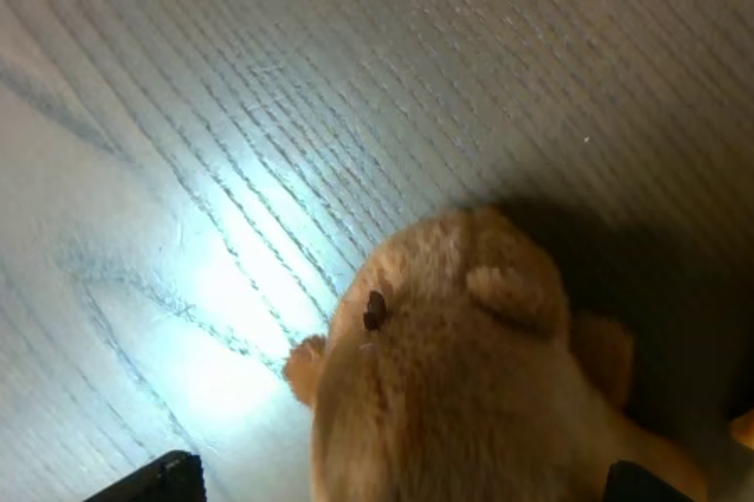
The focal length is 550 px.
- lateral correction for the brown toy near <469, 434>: Right.
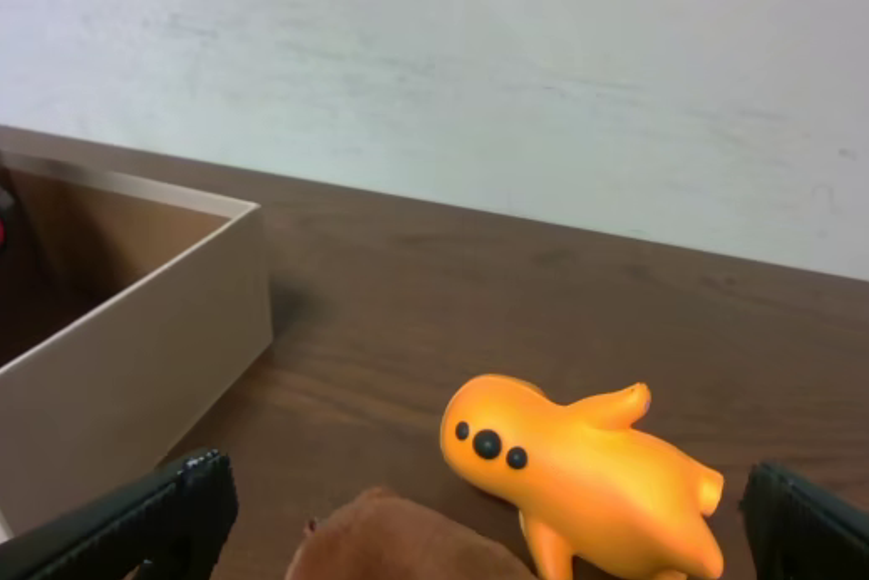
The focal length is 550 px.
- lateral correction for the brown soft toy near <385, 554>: Left.
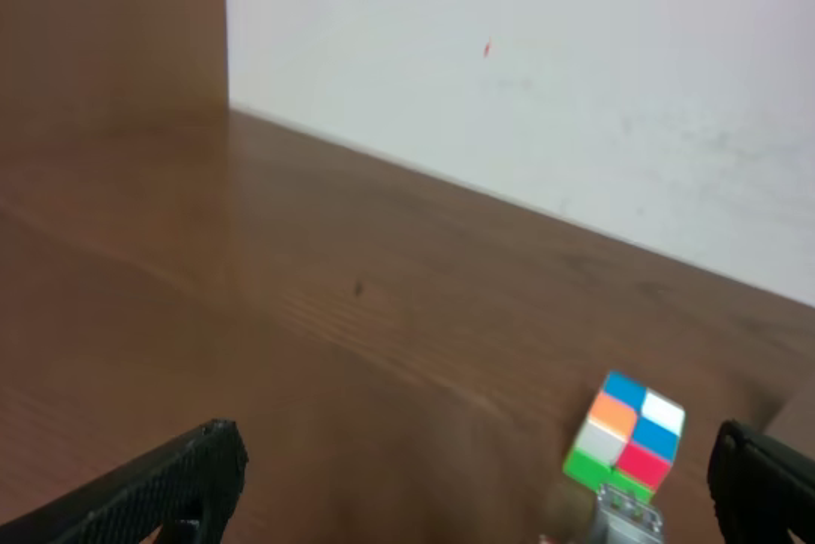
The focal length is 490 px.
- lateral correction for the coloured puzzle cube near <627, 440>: Right.
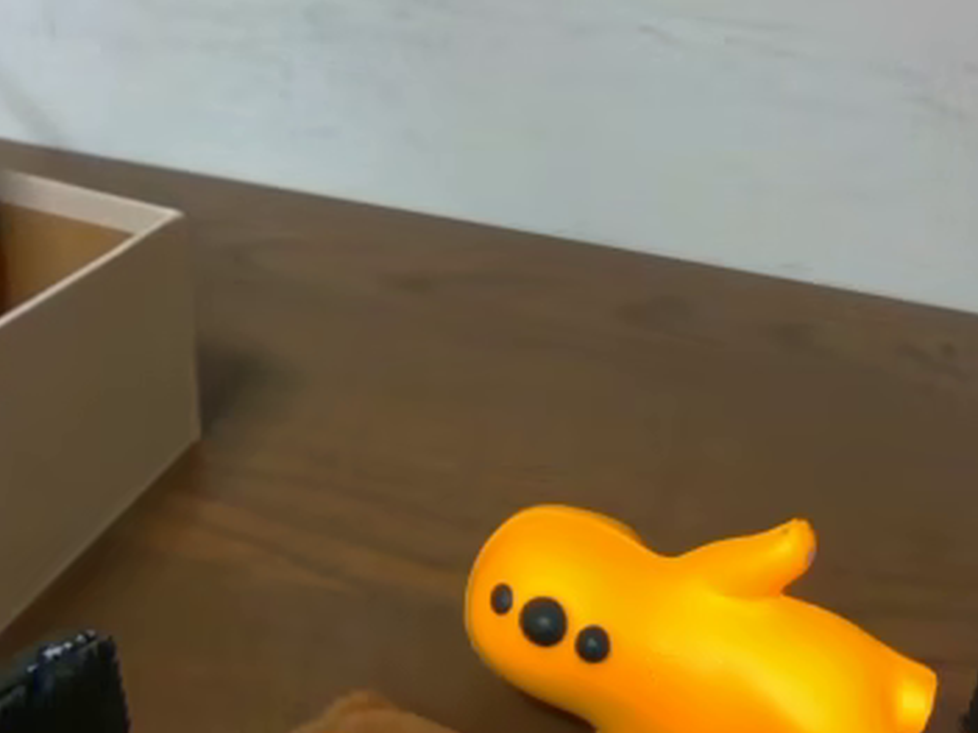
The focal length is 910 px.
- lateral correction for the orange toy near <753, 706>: Right.
